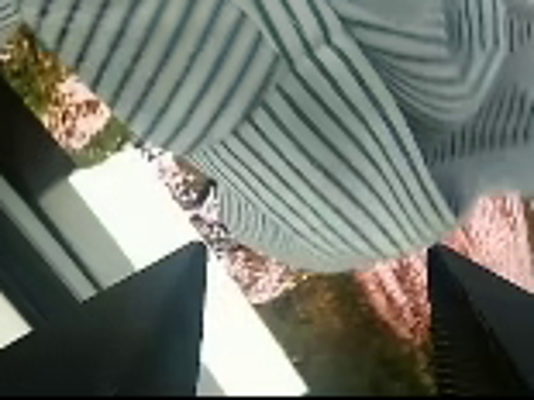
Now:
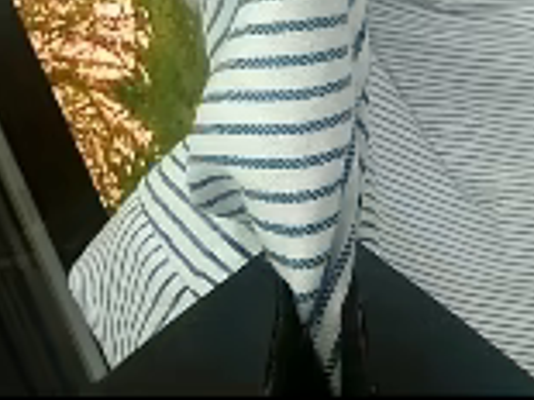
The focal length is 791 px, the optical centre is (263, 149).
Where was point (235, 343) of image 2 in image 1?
on the gripper
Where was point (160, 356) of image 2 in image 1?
on the gripper
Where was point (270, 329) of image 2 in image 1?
on the gripper
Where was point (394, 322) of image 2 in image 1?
on the gripper
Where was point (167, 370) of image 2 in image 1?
on the gripper
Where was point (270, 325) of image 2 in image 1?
on the gripper
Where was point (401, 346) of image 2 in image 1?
on the gripper
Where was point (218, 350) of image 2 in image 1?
on the gripper
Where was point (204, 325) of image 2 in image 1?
on the gripper
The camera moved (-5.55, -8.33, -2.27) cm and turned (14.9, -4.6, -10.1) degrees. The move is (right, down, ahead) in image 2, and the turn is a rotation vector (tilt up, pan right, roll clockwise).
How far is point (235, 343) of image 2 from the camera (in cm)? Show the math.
Same point in image 1: it moves with the camera, so can't triangulate
Depth: about 11.7 cm
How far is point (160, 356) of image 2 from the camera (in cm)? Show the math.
Same point in image 1: it moves with the camera, so can't triangulate
Depth: about 11.2 cm
